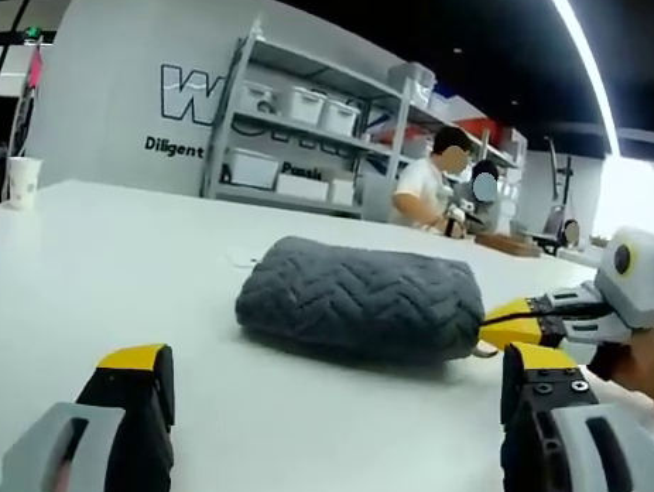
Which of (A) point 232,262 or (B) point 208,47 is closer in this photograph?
(A) point 232,262

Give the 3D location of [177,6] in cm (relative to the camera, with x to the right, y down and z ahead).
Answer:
(-135.5, -204.6, 174.0)

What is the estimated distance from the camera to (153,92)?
1940 millimetres

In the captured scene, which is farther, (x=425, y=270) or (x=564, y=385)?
(x=425, y=270)

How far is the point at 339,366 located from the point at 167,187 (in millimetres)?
2535

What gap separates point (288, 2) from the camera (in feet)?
7.27

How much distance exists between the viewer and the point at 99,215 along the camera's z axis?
423mm

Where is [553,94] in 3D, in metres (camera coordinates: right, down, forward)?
(3.128, -2.000, 2.836)

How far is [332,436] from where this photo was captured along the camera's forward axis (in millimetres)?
143

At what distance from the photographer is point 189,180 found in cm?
235.2

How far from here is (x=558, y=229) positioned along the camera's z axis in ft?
5.43

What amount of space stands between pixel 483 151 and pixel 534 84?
1258 millimetres

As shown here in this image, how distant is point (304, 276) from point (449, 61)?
12.555ft

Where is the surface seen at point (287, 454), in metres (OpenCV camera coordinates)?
(-0.020, 0.106, 0.124)

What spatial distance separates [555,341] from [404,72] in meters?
3.17

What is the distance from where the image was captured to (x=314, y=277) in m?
0.23

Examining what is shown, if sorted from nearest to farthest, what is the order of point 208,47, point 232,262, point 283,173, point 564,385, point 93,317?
point 564,385
point 93,317
point 232,262
point 208,47
point 283,173

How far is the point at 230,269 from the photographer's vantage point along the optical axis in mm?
363

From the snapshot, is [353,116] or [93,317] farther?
[353,116]

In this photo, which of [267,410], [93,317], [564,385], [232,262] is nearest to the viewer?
[564,385]

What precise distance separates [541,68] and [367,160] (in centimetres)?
250.9

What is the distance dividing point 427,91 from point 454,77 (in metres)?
1.13

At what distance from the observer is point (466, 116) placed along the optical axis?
13.267 feet
